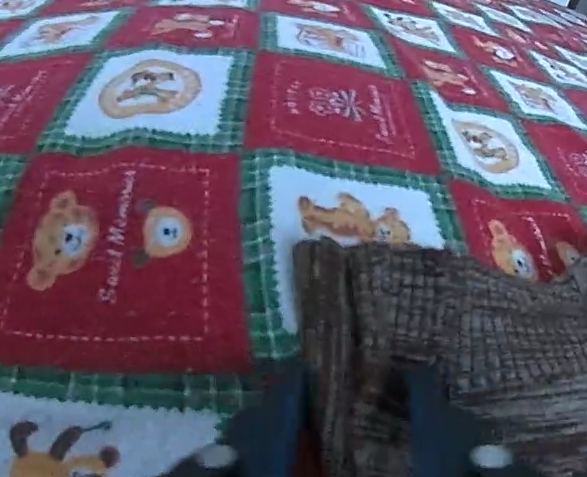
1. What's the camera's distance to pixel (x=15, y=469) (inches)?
About 3.3 in from the camera.
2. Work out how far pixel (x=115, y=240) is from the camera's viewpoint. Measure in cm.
It's roughly 14.2 cm from the lens.
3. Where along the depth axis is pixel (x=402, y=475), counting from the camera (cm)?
The depth is 9.1 cm.
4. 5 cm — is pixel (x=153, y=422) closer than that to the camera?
No
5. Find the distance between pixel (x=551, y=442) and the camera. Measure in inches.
I'd estimate 3.9 in.
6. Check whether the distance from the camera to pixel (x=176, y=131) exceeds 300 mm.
No
